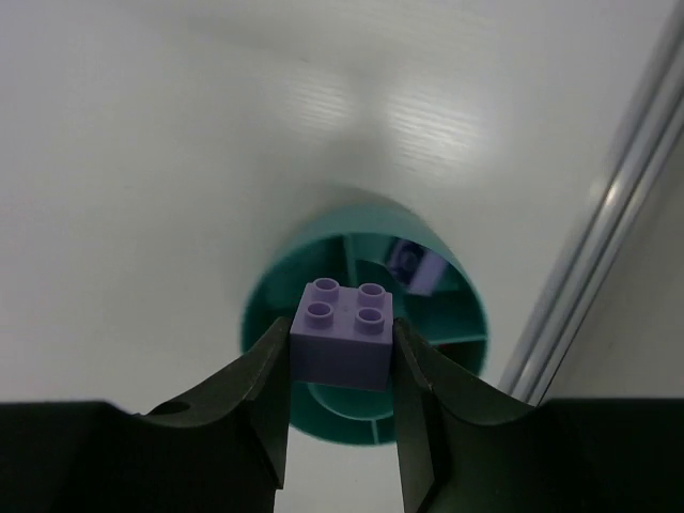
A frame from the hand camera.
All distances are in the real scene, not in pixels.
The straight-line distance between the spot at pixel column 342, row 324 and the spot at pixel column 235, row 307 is 23 cm.
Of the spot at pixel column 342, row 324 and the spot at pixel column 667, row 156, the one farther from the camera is the spot at pixel column 667, row 156.
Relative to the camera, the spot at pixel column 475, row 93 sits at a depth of 29 cm.
